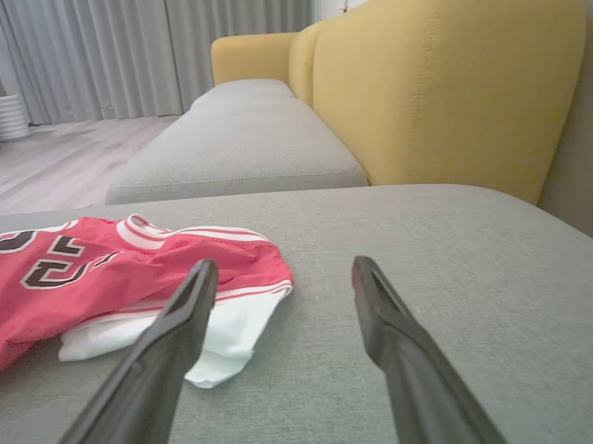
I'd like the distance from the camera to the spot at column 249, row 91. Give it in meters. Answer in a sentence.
The distance from the camera to the spot at column 249, row 91 is 1.84 meters.
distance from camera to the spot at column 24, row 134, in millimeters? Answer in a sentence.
Relative to the camera, the spot at column 24, row 134 sits at a depth of 2909 millimeters.
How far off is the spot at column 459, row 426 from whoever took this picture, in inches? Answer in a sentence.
The camera sees the spot at column 459, row 426 at a depth of 2 inches.
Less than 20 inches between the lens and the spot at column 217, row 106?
nope
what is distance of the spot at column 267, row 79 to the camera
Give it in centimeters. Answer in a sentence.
The spot at column 267, row 79 is at a depth of 265 centimeters.
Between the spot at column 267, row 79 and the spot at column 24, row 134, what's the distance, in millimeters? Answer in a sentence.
The 3D distance between the spot at column 267, row 79 and the spot at column 24, row 134 comes to 2264 millimeters.
